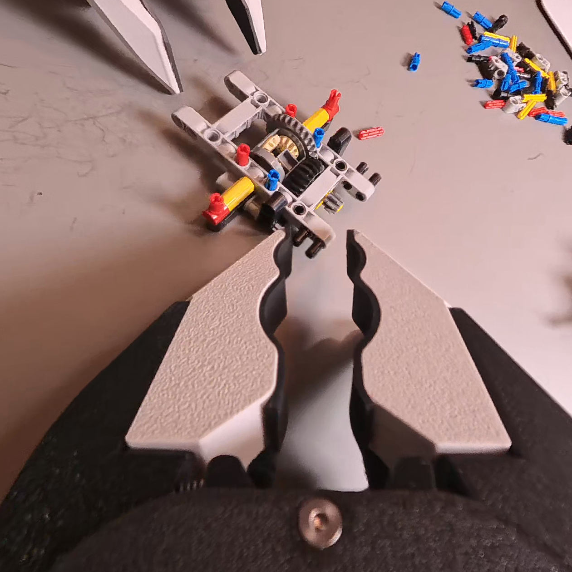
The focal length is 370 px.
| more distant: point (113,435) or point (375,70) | Point (375,70) |
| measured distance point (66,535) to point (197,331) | 4.1 cm |
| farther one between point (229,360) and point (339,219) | Point (339,219) |
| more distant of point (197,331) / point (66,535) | Point (197,331) |
